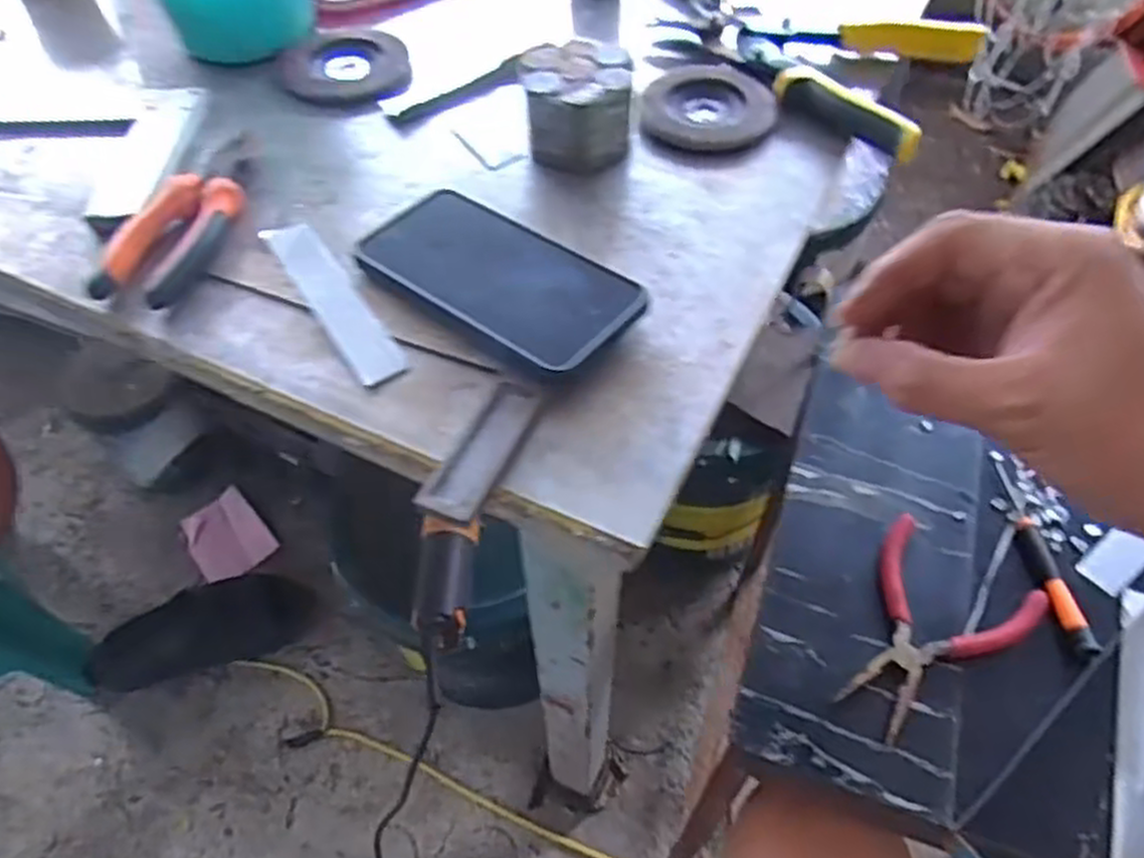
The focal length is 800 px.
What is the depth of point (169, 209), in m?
0.471
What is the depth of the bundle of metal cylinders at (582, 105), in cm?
51.7
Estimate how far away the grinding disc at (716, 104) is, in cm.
55.8
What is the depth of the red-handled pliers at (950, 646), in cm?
50.2
